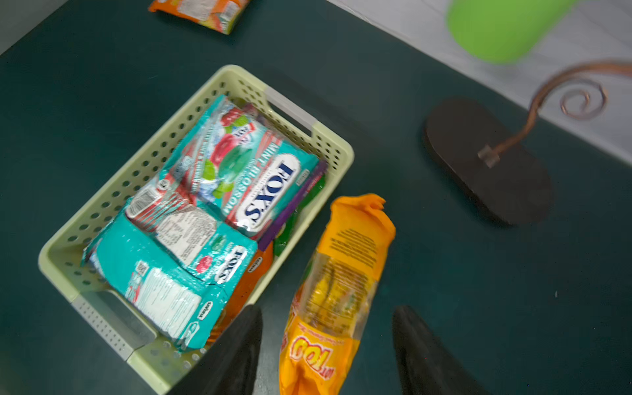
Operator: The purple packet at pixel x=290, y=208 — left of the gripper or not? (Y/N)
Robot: Y
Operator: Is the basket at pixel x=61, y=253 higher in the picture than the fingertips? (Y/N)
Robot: Y
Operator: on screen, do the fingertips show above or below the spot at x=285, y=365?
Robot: above
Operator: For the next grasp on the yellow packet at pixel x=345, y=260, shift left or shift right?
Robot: right
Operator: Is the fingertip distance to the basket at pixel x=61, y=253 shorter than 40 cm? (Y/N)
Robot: Y
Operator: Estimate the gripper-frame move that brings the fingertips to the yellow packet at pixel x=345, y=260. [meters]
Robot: 0.017 right; 0.045 down; 0.082 forward
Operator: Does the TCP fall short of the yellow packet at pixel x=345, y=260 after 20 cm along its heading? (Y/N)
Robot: N
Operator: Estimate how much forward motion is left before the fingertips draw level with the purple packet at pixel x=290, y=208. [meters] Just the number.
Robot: 0.190
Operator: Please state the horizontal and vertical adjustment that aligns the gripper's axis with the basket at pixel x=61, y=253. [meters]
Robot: 0.290 left; 0.077 down
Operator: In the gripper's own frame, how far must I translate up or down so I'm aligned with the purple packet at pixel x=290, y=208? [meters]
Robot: 0.061 down
